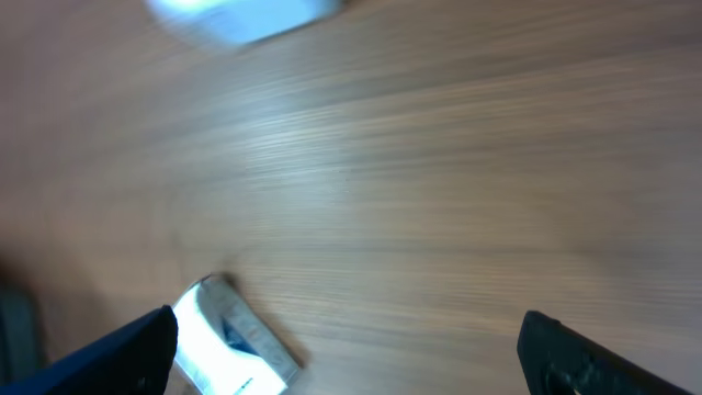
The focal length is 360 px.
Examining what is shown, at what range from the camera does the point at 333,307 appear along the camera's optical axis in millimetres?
262

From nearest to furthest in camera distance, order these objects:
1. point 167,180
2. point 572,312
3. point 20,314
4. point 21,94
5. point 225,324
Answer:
point 572,312
point 225,324
point 167,180
point 21,94
point 20,314

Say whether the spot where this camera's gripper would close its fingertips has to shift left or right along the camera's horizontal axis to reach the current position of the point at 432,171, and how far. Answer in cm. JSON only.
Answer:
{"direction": "right", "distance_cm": 5.3}

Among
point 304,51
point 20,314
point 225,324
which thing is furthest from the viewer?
point 20,314

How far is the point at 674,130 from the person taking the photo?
0.171 metres

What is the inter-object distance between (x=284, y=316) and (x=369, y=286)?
8.0cm

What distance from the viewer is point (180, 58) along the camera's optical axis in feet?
0.951

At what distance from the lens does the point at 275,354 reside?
280mm

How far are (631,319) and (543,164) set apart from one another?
0.311 feet

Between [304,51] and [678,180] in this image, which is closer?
[678,180]

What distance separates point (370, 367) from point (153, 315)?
0.676 ft

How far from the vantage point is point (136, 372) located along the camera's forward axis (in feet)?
0.256

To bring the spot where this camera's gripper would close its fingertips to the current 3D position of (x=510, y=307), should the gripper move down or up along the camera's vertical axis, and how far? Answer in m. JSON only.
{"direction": "down", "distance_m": 0.032}

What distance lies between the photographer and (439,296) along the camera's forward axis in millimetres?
230

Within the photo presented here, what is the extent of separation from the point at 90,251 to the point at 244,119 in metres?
0.252

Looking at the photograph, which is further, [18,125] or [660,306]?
[18,125]

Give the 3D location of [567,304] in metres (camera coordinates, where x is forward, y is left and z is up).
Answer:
(0.200, -0.124, -0.061)

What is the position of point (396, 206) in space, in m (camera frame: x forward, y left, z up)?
(0.233, -0.032, -0.007)

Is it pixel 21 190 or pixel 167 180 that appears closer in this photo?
pixel 167 180

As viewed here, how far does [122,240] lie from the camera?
1.156ft

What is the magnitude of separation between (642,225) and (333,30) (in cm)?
20.9

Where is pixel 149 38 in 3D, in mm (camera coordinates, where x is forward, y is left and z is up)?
(300, 169, 134)

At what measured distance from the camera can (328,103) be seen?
9.54 inches

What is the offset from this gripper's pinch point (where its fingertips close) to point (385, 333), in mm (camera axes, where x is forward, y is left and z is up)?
(154, -27, -61)

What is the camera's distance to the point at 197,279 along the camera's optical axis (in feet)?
1.038

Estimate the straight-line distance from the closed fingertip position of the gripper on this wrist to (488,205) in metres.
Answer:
0.145

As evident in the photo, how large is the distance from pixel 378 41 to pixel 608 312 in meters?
0.204
